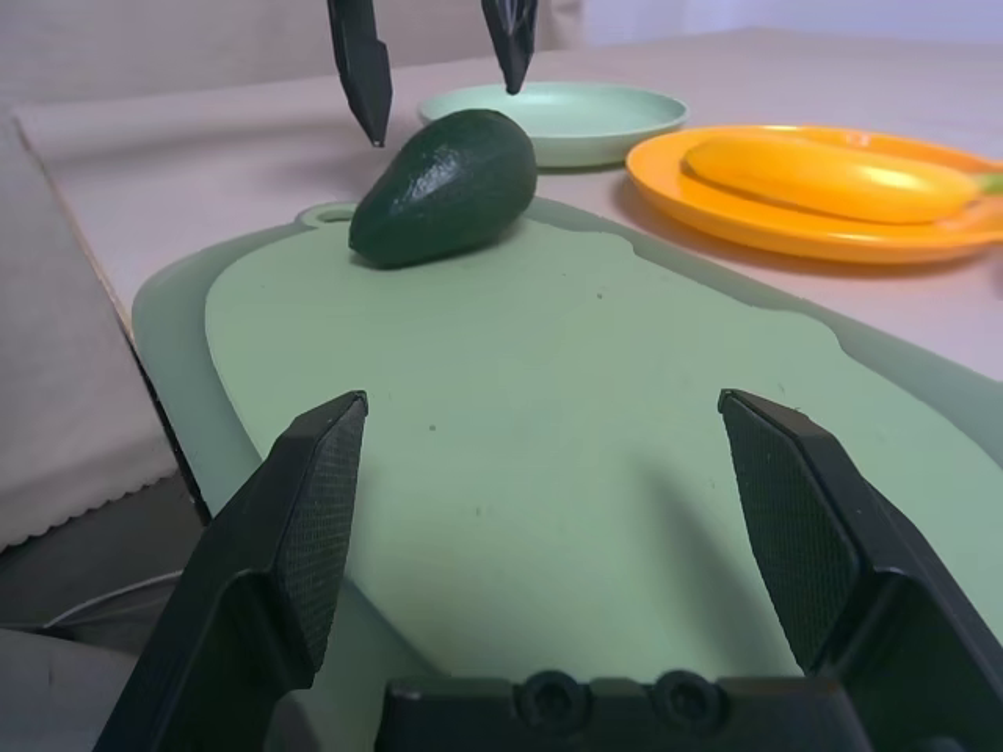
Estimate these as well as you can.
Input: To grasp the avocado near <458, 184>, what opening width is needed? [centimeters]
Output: 5.5 cm
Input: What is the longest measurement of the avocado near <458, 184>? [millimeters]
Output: 90 mm
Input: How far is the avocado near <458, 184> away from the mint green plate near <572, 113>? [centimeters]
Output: 25.9 cm
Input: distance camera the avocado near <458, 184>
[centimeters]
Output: 26.5 cm
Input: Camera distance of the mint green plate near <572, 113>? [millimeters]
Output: 480 mm
